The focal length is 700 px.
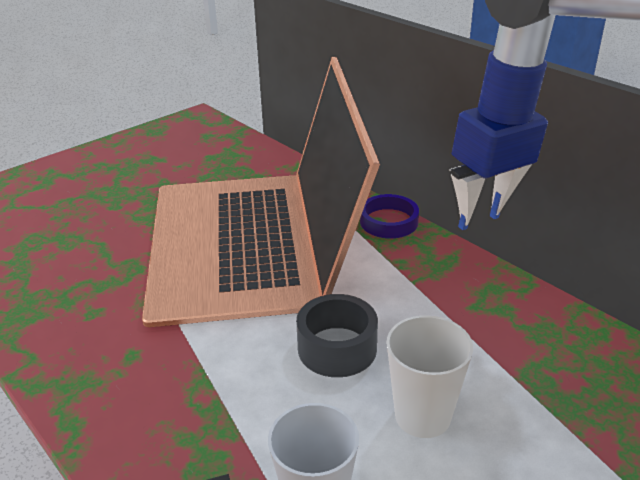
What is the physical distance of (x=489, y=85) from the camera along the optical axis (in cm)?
70.0

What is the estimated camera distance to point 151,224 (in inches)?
44.00

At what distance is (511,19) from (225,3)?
3973mm

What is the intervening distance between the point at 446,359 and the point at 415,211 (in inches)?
14.55

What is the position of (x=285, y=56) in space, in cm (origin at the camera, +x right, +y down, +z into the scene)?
(-7.4, -39.3, 149.3)

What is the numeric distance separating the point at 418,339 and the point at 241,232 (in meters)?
0.397

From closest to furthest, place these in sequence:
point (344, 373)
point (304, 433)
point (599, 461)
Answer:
point (304, 433)
point (599, 461)
point (344, 373)

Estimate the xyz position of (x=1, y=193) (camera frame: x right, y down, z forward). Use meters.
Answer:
(-0.551, -0.080, 1.208)

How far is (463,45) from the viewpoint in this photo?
44.28 inches

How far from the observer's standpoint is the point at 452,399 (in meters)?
0.720

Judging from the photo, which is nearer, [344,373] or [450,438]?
[450,438]

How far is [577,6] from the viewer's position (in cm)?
60.3

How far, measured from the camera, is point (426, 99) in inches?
48.52

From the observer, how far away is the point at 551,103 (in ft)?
3.423

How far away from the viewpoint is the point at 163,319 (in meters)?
0.905

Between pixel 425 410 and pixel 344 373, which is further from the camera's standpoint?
pixel 344 373

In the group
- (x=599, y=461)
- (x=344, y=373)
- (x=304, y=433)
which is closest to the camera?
(x=304, y=433)

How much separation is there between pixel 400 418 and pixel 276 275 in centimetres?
30.2

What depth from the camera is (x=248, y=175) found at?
1.243 meters

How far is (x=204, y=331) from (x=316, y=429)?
27.5cm

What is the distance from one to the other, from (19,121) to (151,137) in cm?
186.7

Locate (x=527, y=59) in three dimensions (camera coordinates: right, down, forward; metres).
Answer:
(0.199, -0.173, 0.670)

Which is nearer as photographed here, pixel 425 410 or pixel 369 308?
pixel 425 410
